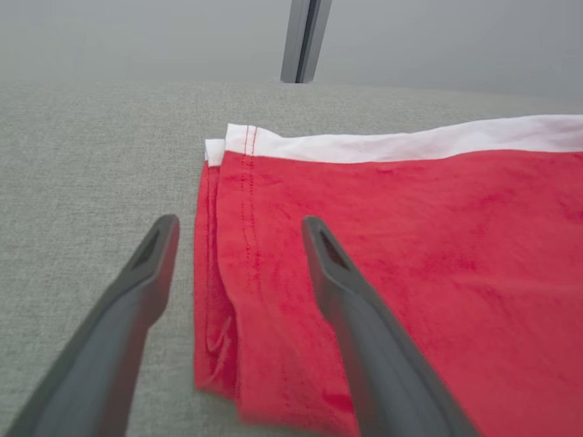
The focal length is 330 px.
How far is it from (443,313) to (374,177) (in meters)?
0.081

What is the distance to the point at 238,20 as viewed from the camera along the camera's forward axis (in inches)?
19.91

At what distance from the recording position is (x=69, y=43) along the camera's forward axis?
0.471 meters

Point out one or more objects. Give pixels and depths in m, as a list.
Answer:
- red cloth (457, 252): 0.164 m

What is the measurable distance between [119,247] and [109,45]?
0.506 m

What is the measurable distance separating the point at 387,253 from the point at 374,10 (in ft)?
1.761

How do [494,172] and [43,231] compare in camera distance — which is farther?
[494,172]

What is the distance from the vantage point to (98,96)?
25.1 centimetres

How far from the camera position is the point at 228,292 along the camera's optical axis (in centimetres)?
12.8

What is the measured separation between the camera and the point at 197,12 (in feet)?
1.586

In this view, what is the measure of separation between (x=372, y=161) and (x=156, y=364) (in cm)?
15.6

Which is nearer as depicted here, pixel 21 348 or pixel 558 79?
pixel 21 348

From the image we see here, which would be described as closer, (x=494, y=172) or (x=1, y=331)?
(x=1, y=331)

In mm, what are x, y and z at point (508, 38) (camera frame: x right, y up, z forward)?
(395, 329, 607)

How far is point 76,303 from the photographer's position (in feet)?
0.410

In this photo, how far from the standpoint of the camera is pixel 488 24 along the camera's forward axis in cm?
58.2

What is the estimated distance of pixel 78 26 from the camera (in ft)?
1.496

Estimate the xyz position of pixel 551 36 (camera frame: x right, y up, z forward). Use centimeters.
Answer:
(47.8, 33.4, 61.3)
